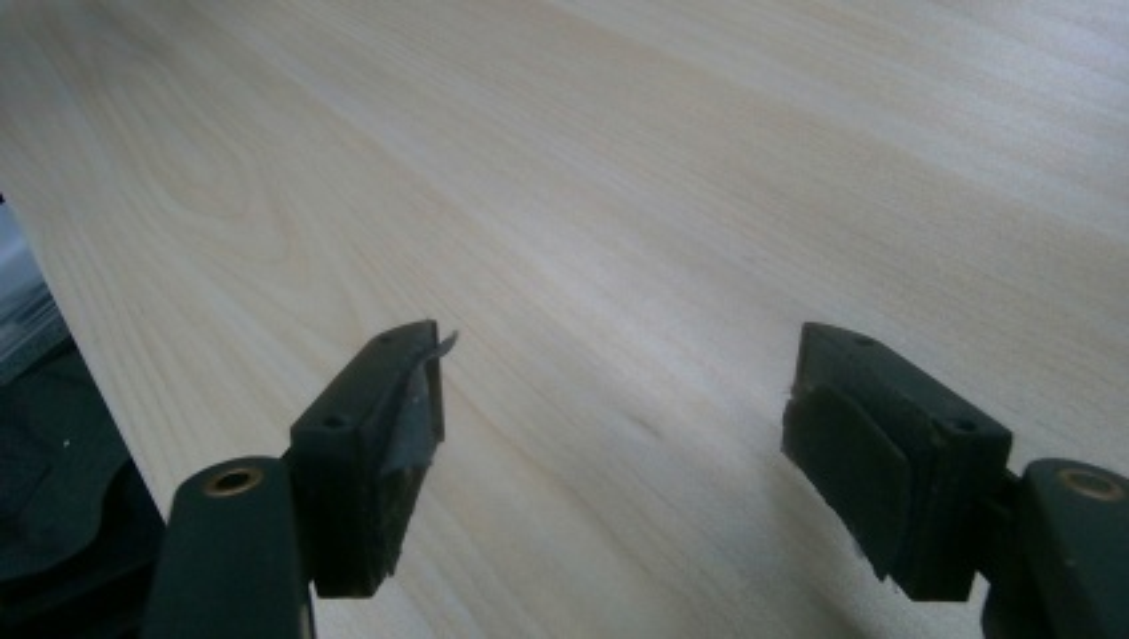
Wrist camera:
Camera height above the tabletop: 12.7 cm
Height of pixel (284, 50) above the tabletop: 0.0 cm
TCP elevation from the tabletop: 2.5 cm
